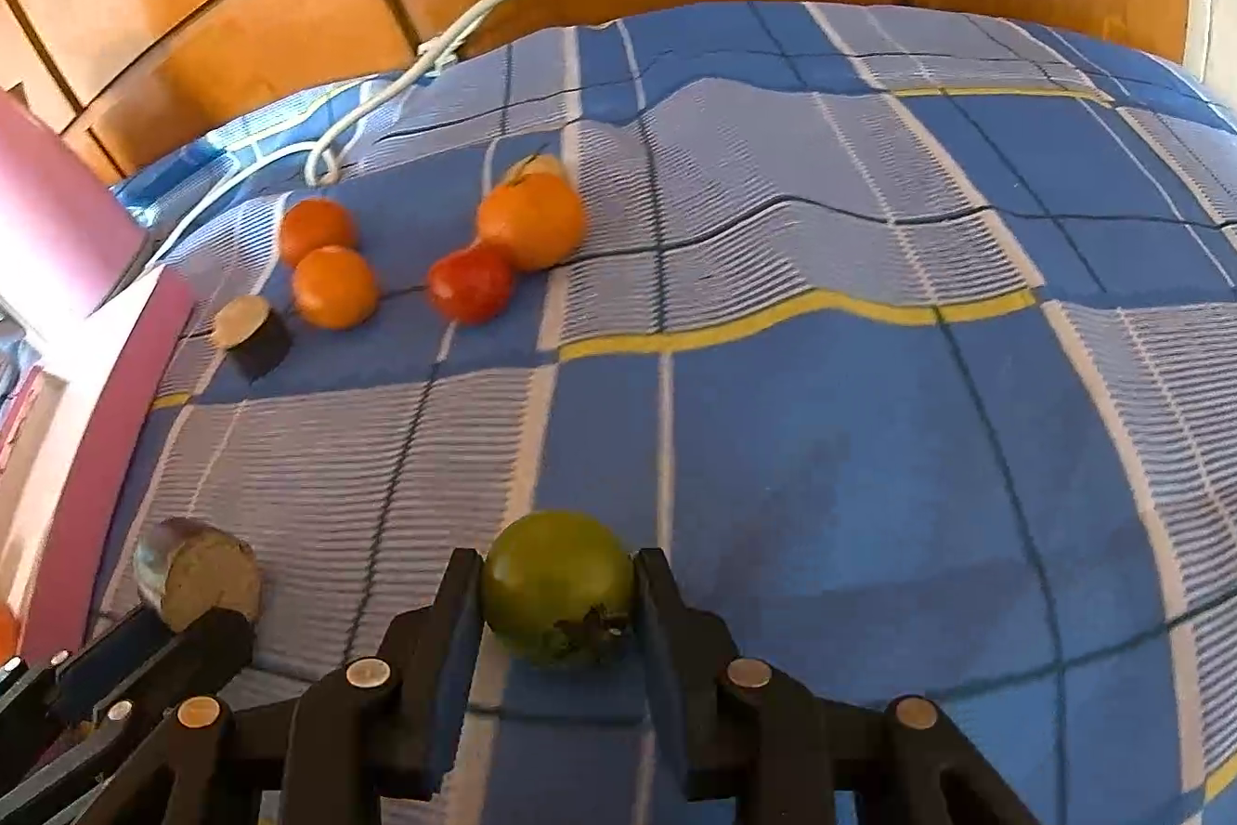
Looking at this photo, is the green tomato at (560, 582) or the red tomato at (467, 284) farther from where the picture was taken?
The red tomato
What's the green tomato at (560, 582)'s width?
1.2 inches
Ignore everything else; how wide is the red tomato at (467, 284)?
1.2 inches
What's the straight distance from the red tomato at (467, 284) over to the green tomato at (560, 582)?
4.7 inches
